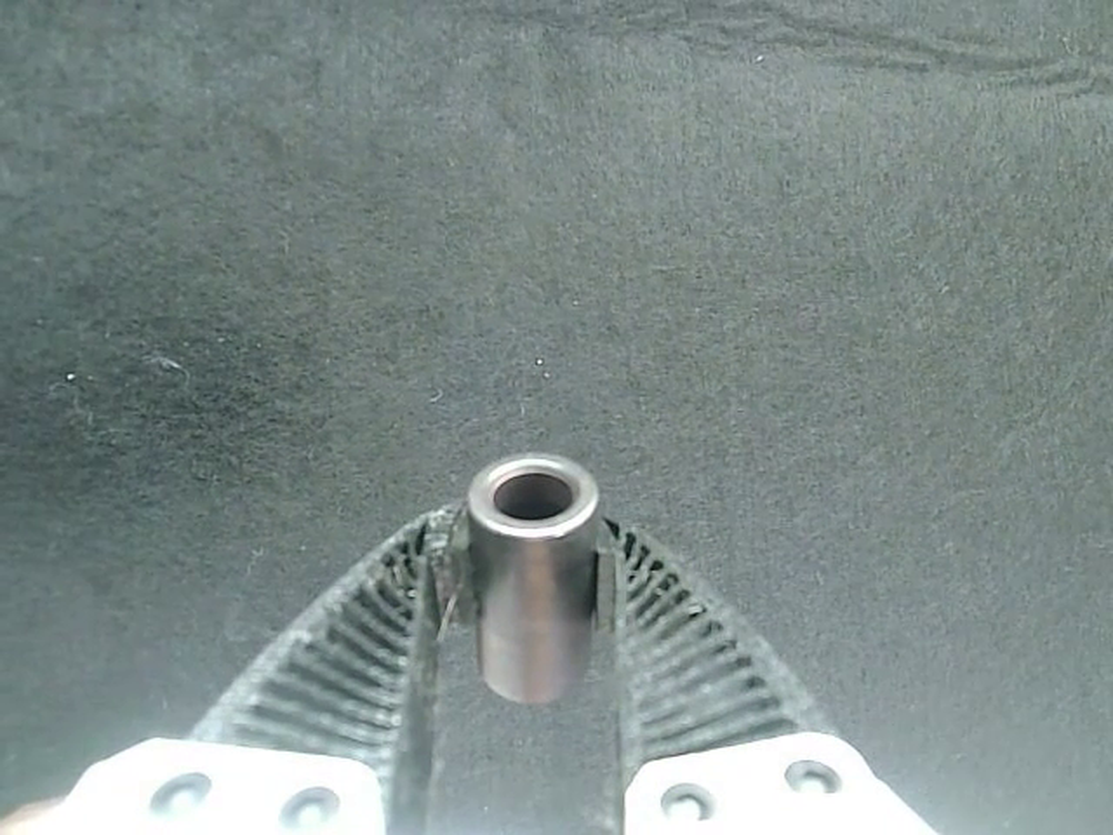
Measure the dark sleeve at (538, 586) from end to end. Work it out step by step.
Actual size ≈ 4.2 cm
Edges: (530, 454), (545, 702)
Size in the image = √((545 - 530)² + (702 - 454)²) = 248 px
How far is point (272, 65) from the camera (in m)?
0.211
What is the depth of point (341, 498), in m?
0.206
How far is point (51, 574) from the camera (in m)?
0.184
